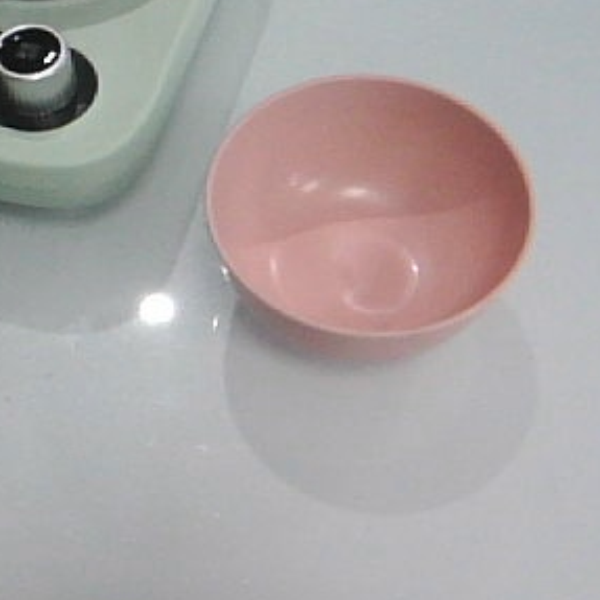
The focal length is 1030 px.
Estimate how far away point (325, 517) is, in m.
0.421
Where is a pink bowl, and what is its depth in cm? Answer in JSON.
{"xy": [371, 203], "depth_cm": 47.2}
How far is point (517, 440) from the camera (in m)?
0.437
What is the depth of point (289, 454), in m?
0.434
